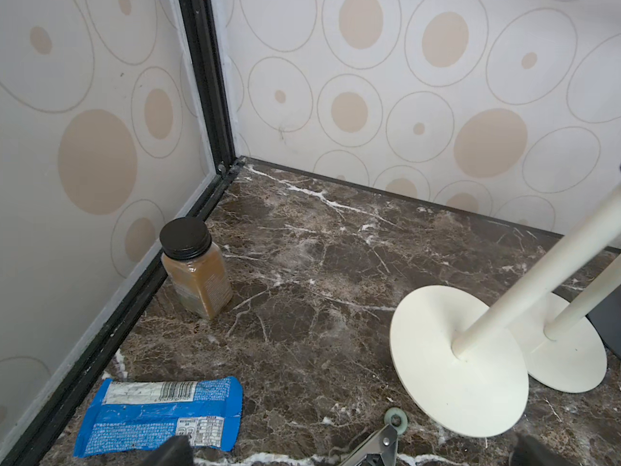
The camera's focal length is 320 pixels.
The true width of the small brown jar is 5.2 centimeters.
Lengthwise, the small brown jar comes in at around 10.7 centimeters.
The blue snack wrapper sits 28.9 centimeters from the camera.
